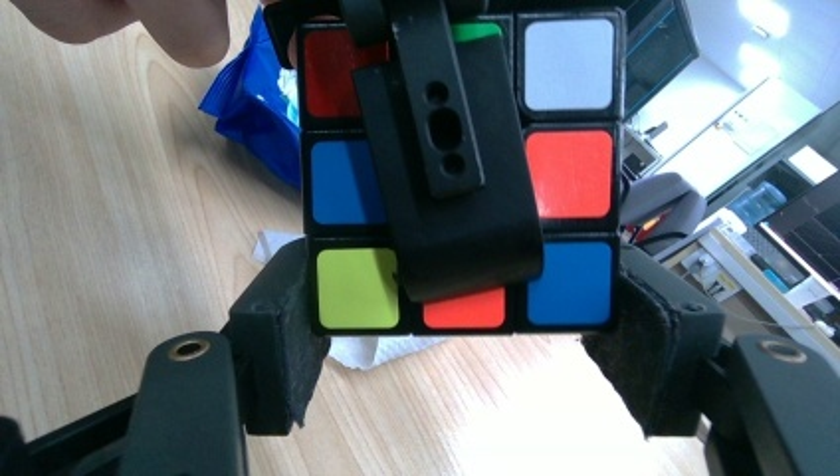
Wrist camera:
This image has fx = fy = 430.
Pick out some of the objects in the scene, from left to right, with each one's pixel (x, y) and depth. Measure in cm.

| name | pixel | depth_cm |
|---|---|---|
| blue plastic packet | [254, 104] | 22.2 |
| white tissue | [363, 354] | 20.3 |
| black office chair | [662, 211] | 339.6 |
| black computer monitor | [809, 225] | 152.6 |

